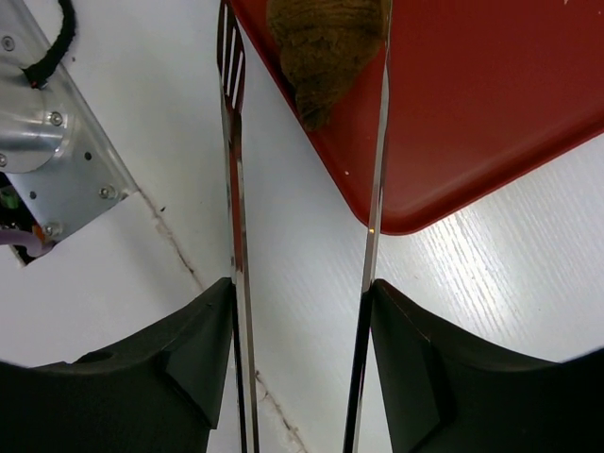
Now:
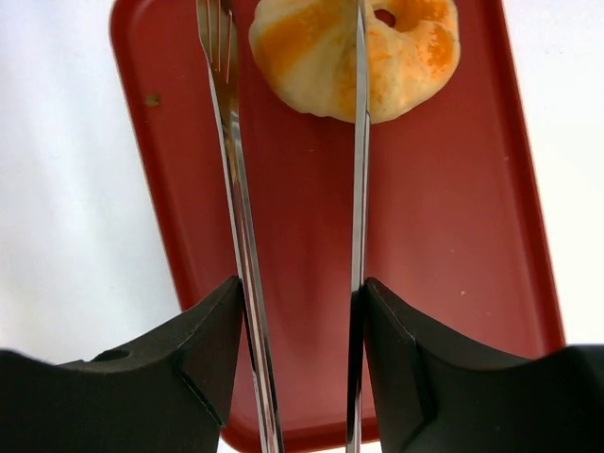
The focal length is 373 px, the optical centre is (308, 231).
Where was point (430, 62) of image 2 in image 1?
out of view
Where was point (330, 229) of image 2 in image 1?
out of view
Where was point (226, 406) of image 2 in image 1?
on the gripper
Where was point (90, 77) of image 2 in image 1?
out of view
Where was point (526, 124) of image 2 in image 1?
out of view
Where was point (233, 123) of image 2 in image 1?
moved
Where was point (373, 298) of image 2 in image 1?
on the gripper
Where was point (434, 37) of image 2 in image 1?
out of view
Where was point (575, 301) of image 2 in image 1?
out of view
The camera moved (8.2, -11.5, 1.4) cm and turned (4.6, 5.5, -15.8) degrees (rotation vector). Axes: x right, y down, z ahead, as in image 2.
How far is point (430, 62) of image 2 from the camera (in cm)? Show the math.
In image 1: out of view, so can't triangulate
Depth ≈ 18.6 cm
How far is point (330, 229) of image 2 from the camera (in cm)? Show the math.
In image 1: out of view, so can't triangulate
Depth ≈ 22.8 cm
